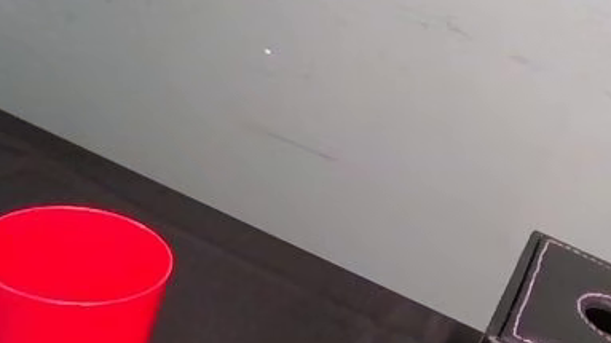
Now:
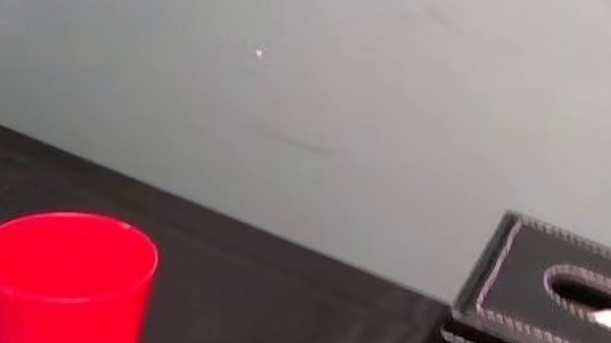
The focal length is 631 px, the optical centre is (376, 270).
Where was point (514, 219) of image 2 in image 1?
[541, 240]
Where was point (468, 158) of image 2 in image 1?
[476, 172]
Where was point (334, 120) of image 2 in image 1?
[341, 125]
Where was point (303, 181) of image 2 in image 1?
[305, 185]
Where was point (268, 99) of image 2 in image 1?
[275, 100]
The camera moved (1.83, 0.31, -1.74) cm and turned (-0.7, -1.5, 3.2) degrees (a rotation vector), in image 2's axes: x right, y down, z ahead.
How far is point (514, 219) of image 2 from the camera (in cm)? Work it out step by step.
Same point in image 1: (541, 240)
Lens distortion: small
Corrected for the turn = (541, 240) rotated by (0.7, 1.5, -3.2) degrees = (557, 222)
Shift in x = 557 - 514 = 43 px
Pixels from centre = 557 - 376 = 181 px
Depth = (focal length × move right - pixels from centre × move ahead) / shift = (631 × 1.83 - 181 × (-1.74)) / 43 = (1154.73 - (-314.94)) / 43 = 1469.67 / 43 = 34.2 cm
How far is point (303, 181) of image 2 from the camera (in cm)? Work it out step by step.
Same point in image 1: (305, 185)
Lens distortion: small
Corrected for the turn = (305, 185) rotated by (0.7, 1.5, -3.2) degrees = (317, 181)
Shift in x = 317 - 303 = 14 px
Pixels from centre = 317 - 376 = -59 px
Depth = (focal length × move right - pixels from centre × move ahead) / shift = (631 × 1.83 - (-59) × (-1.74)) / 14 = (1154.73 - 102.66) / 14 = 1052.07 / 14 = 75.1 cm
